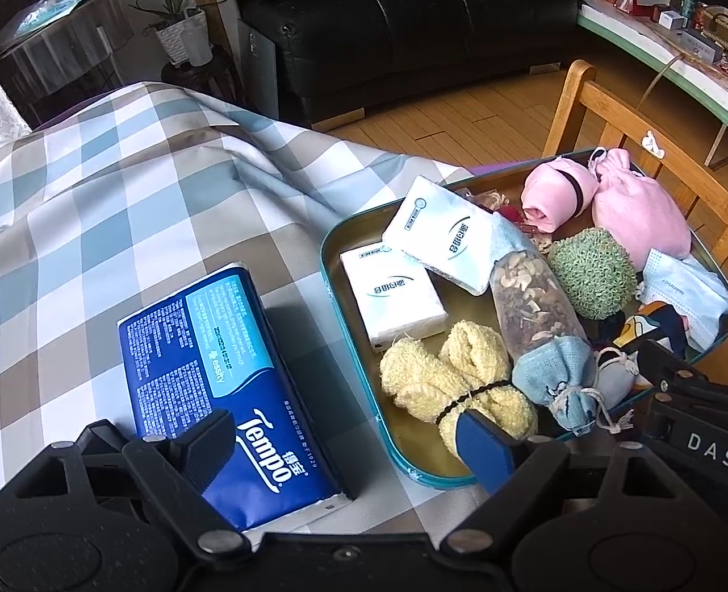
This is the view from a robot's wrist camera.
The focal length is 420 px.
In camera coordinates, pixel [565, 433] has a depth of 8.3 inches.
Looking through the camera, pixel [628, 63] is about 49.4 inches away.
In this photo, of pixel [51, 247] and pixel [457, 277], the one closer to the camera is pixel [457, 277].
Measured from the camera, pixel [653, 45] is 32.6 inches away.
